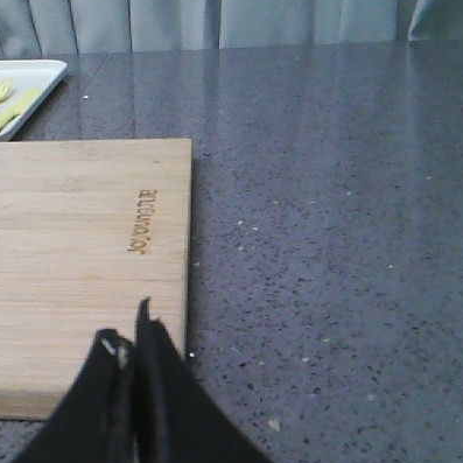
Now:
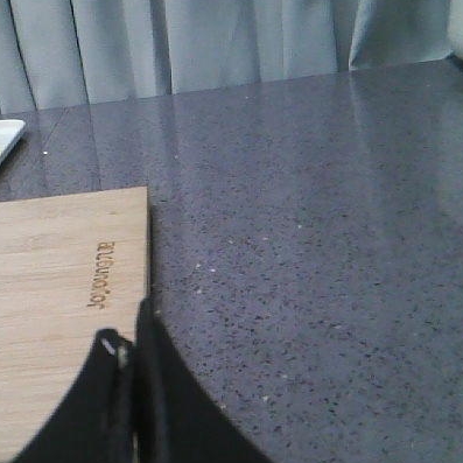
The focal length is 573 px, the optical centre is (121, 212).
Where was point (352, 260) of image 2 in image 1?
[403, 232]
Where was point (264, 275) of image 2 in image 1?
[309, 238]
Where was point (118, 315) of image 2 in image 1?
[159, 262]
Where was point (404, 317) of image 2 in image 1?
[455, 294]
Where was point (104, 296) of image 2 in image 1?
[145, 243]
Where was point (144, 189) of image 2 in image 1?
[188, 141]
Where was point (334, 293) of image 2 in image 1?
[382, 263]
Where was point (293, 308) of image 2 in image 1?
[338, 273]
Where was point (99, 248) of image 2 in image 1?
[141, 195]
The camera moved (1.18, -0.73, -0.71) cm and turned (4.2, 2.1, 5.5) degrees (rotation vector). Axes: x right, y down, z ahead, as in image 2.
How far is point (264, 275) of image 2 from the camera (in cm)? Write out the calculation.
Same point in image 1: (309, 238)
Lens distortion: small
Corrected for the turn = (309, 238) rotated by (-4.2, -2.1, -5.5) degrees = (290, 263)
Parallax in x = 290 - 264 = 26 px
Pixels from centre = 290 - 121 = 169 px
Depth = (focal length × move right - pixels from centre × move ahead) / parallax = (573 × 1.18 - 169 × (-0.71)) / 26 = (676.14 - (-119.99)) / 26 = 796.13 / 26 = 30.6 cm
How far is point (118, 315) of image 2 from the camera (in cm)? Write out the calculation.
Same point in image 1: (159, 262)
Lens distortion: small
Corrected for the turn = (159, 262) rotated by (-4.2, -2.1, -5.5) degrees = (145, 302)
Parallax in x = 145 - 118 = 27 px
Pixels from centre = 145 - 121 = 24 px
Depth = (focal length × move right - pixels from centre × move ahead) / parallax = (573 × 1.18 - 24 × (-0.71)) / 27 = (676.14 - (-17.04)) / 27 = 693.18 / 27 = 25.7 cm
